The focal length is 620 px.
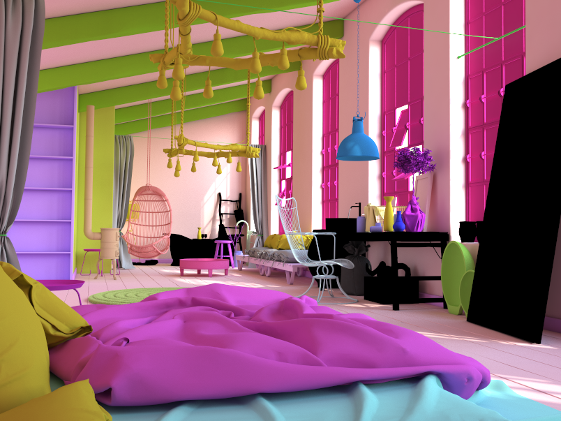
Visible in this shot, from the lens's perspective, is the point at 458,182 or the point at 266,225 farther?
the point at 266,225

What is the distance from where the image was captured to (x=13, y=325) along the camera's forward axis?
6.13 ft

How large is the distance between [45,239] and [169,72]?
11.3ft

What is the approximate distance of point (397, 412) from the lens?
2.05 meters

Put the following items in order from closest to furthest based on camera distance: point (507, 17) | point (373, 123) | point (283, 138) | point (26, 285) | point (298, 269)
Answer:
point (26, 285) < point (507, 17) < point (373, 123) < point (298, 269) < point (283, 138)

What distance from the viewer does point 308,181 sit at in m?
11.1

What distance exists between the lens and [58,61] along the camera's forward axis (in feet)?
26.7

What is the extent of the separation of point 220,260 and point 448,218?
18.3 feet

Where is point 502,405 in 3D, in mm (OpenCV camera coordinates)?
(1036, 911, 2913)

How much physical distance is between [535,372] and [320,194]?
7438mm

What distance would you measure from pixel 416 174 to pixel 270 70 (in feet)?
19.6

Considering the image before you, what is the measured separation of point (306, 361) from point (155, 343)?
0.54 meters

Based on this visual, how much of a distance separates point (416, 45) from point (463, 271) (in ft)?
10.2

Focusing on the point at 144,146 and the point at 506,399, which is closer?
the point at 506,399

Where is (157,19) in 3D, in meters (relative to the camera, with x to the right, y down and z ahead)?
(-1.36, -2.10, 6.77)

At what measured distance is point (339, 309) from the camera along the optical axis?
6.44 meters

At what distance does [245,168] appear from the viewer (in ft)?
51.0

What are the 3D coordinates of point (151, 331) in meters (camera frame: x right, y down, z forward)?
(-0.53, 0.49, 2.53)

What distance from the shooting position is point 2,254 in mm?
4642

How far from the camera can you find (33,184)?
9.20 m

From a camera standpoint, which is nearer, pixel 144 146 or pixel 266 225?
pixel 266 225

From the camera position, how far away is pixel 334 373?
219 cm

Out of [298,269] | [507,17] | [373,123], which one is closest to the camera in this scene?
[507,17]
